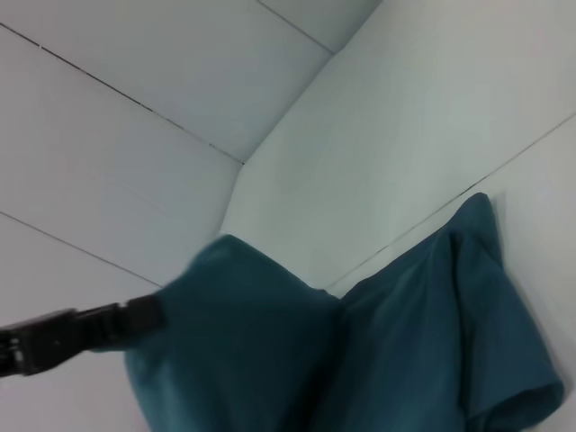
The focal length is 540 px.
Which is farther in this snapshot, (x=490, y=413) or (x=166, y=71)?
(x=166, y=71)

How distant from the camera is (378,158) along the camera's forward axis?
25.46 inches

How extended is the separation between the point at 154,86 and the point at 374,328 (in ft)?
3.032

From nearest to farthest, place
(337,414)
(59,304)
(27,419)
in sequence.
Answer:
1. (337,414)
2. (27,419)
3. (59,304)

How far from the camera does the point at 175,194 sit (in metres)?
1.212

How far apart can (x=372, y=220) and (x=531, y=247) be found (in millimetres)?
234

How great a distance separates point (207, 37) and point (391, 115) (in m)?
0.554

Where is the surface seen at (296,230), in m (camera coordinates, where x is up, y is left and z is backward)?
(-0.018, -0.005, -0.776)

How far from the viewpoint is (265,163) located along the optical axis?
1.155 m

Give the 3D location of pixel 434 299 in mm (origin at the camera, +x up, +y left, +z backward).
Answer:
(-57, -99, -386)

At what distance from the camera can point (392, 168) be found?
59.9 centimetres

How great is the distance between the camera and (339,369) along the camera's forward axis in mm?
465

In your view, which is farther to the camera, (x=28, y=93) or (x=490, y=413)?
(x=28, y=93)

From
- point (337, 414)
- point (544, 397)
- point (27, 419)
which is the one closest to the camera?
point (544, 397)

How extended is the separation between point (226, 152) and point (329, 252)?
747mm

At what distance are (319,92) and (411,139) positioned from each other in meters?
0.484

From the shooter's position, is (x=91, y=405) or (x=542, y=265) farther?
(x=91, y=405)

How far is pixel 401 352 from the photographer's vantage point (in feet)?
1.337

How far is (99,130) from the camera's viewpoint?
3.865 ft

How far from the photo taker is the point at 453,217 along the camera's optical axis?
43.6cm

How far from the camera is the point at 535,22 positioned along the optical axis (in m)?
0.486

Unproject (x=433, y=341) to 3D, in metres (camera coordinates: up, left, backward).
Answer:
(-0.084, -0.096, -0.374)

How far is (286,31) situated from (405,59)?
0.389 metres
